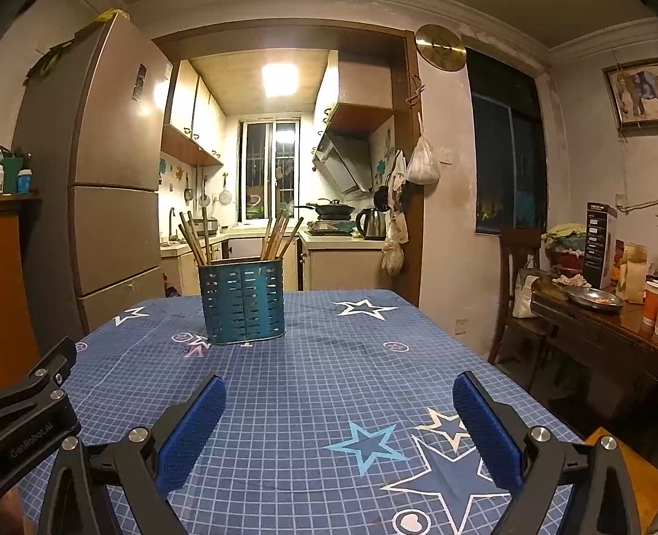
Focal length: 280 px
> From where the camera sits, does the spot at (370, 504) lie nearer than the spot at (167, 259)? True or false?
True
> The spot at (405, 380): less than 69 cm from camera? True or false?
True
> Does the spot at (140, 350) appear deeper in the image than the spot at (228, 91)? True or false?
False
